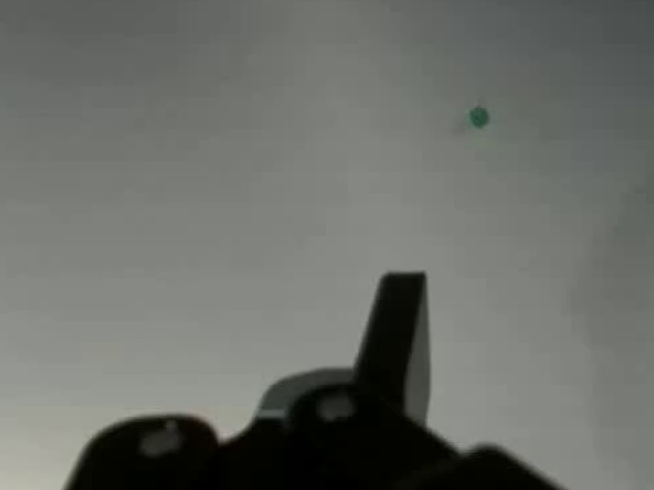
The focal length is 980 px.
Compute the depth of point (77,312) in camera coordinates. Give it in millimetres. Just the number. 321
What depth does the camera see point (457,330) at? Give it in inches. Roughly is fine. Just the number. 12
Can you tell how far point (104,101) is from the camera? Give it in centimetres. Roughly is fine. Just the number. 29
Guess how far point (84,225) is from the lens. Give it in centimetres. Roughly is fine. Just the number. 31
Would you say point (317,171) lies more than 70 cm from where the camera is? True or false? False
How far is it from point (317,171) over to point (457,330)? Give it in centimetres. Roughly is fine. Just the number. 7
